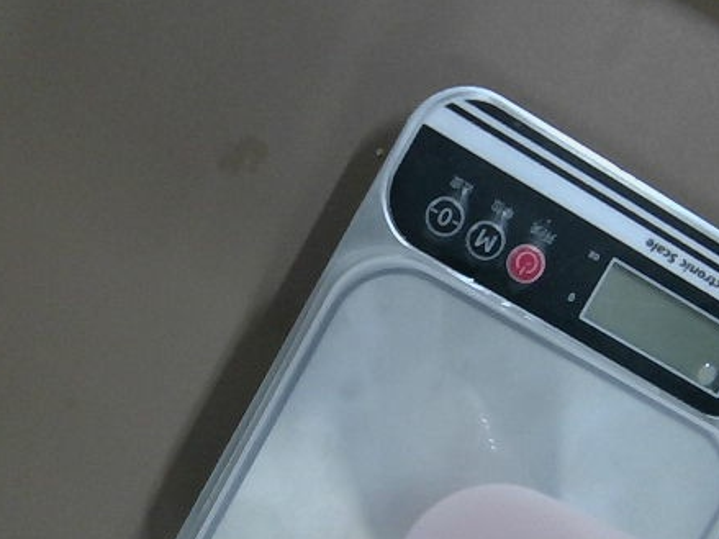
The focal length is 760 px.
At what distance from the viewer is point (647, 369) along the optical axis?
0.240 m

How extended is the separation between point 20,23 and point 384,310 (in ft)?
0.460

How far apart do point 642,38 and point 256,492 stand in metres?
0.188

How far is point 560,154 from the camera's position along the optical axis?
0.232m

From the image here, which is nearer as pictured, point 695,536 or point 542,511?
point 542,511

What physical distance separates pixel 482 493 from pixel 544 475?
0.019m

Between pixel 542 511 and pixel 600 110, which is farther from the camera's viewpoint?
pixel 600 110

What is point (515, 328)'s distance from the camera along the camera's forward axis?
0.720 feet

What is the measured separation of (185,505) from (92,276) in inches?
3.23

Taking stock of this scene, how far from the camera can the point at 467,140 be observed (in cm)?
22.8

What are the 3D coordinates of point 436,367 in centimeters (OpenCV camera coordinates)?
(2.2, 2.8, 21.8)

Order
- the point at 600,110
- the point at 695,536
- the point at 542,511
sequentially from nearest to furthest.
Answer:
the point at 542,511
the point at 695,536
the point at 600,110

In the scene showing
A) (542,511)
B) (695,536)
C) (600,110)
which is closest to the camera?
(542,511)

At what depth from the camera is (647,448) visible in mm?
227

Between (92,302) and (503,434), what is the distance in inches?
5.29

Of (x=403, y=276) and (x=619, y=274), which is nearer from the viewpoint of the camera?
(x=403, y=276)

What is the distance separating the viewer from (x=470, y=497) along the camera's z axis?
0.725 feet

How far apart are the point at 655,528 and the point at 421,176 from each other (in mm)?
128

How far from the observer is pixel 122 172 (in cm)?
23.9

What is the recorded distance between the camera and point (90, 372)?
0.244m

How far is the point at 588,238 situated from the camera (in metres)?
0.235

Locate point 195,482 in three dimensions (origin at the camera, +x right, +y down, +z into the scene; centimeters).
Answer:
(-5.5, 7.1, 25.1)

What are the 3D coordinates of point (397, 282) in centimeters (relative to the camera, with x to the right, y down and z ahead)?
(1.1, 0.4, 21.5)
